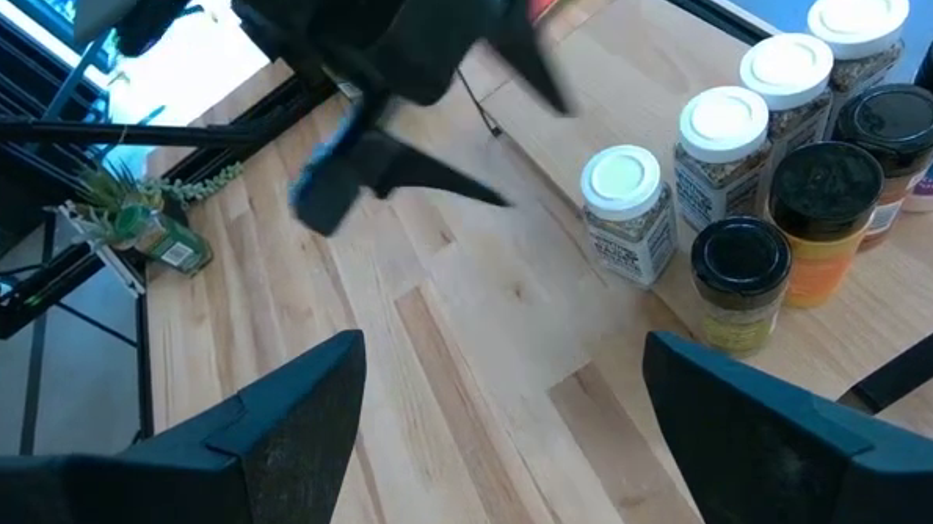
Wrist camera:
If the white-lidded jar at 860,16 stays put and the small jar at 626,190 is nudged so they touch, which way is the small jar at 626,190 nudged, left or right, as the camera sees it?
Right.
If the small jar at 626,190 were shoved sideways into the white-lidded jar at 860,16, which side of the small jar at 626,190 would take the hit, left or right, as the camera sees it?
Right.
